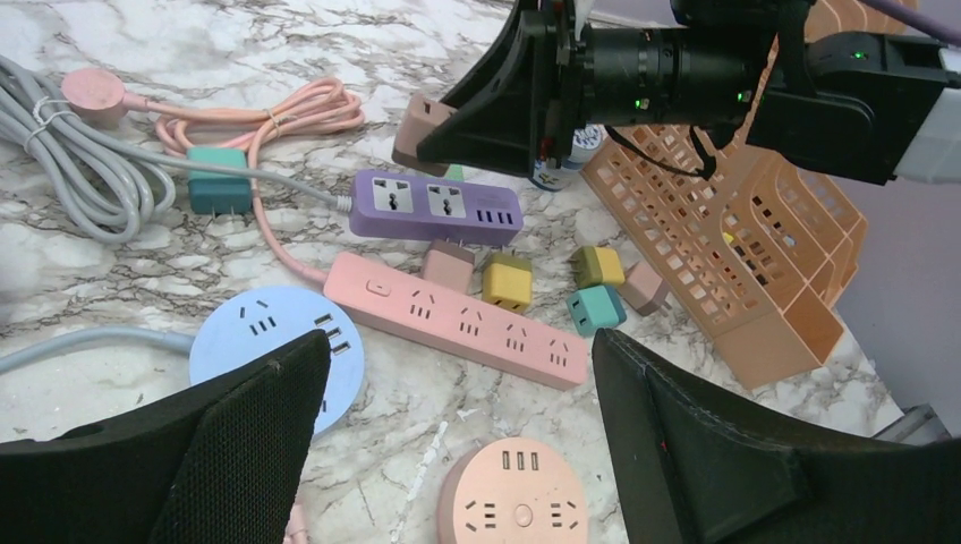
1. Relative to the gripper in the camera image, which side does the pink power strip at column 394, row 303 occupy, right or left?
left
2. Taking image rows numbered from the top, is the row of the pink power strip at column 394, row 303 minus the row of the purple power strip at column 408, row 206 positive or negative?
positive
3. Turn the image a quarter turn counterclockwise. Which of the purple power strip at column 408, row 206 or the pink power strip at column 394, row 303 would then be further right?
the pink power strip
